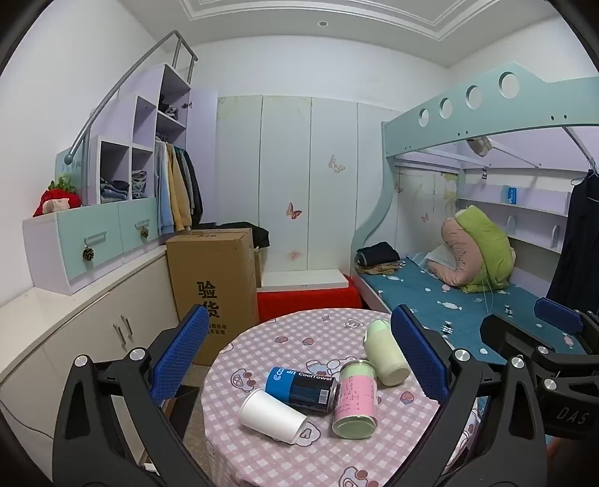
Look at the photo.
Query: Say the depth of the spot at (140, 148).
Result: Depth: 93.6 centimetres.
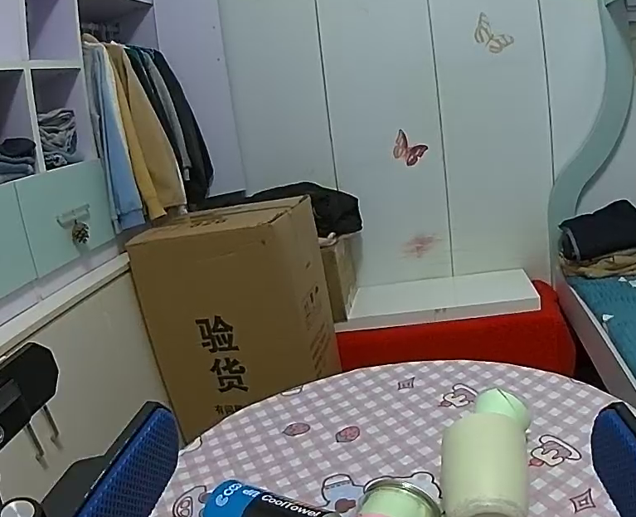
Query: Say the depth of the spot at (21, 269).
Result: Depth: 105.7 centimetres.
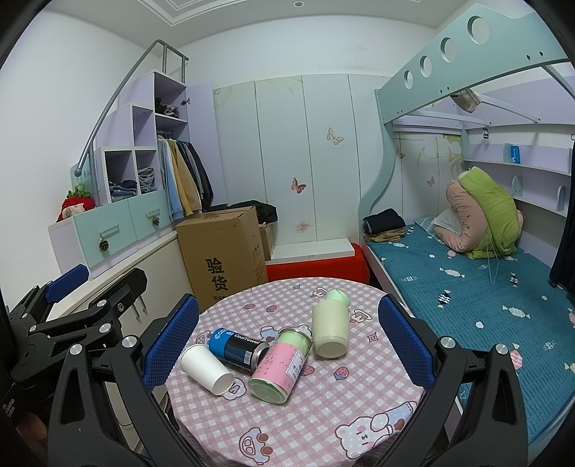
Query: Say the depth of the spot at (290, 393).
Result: Depth: 30.6 centimetres.
